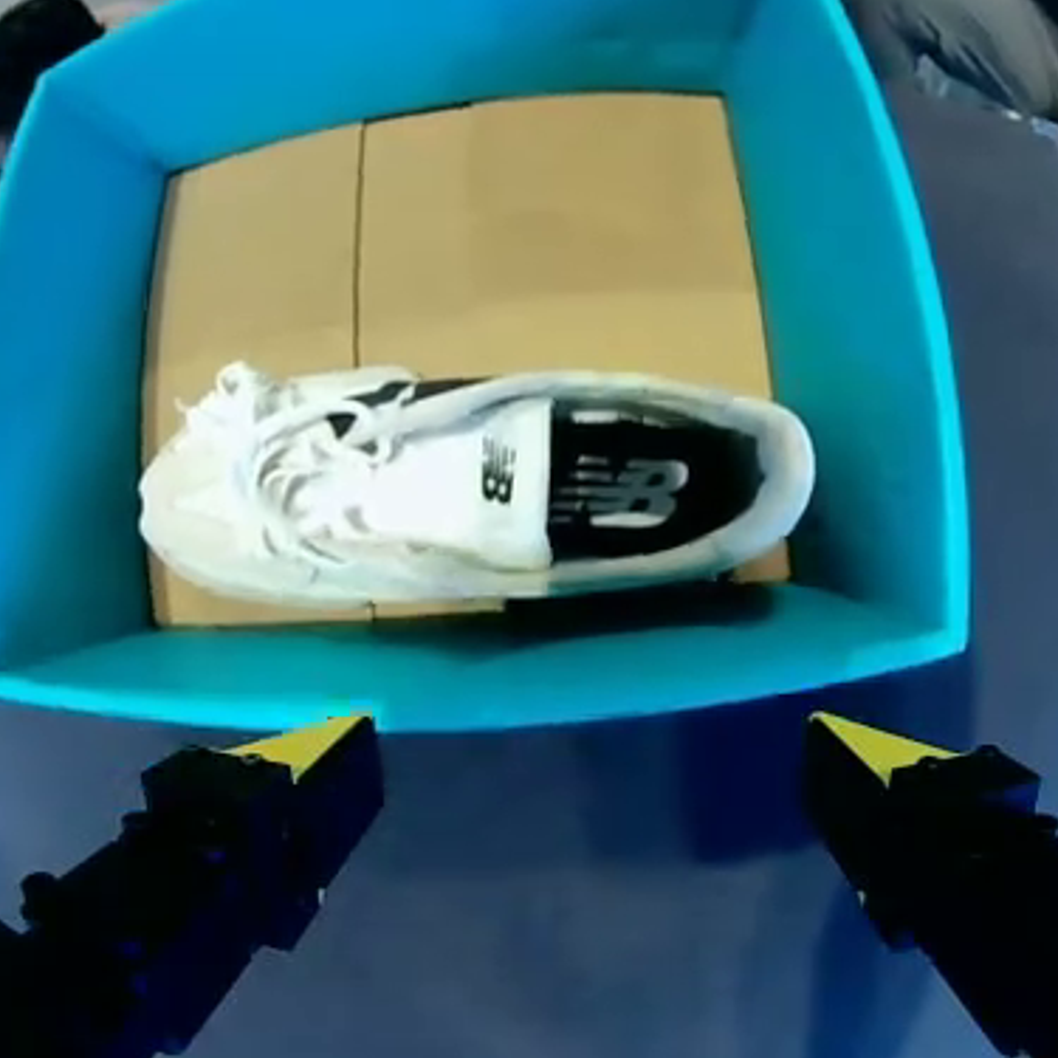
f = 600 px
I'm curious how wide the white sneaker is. The true width of the white sneaker is 0.070m.
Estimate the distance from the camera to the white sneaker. Measured from the camera, the white sneaker is 0.187m away.
